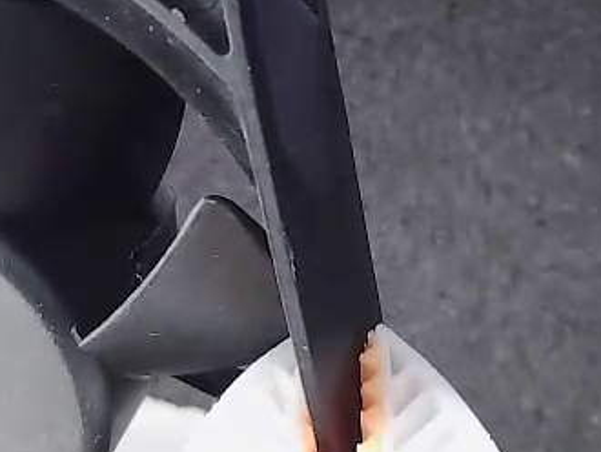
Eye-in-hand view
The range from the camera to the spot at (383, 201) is 0.245m.
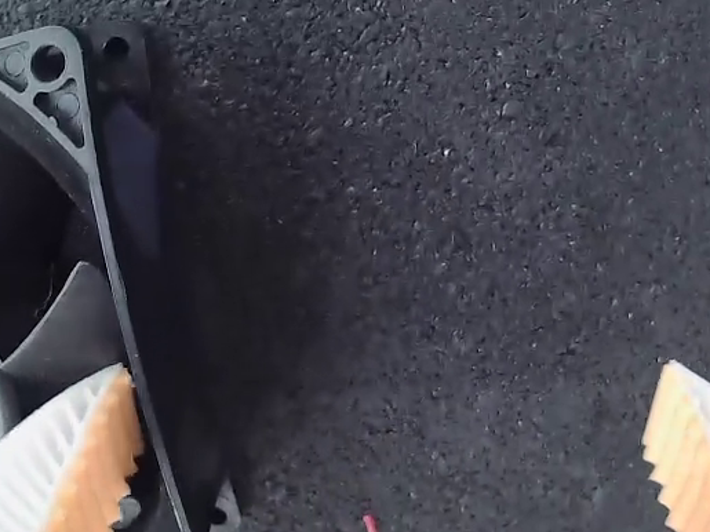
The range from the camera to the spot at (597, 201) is 0.117m.
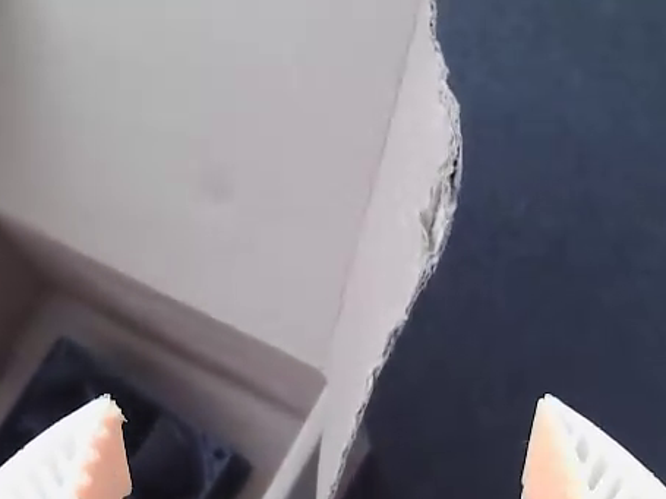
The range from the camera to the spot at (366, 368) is 0.154m.
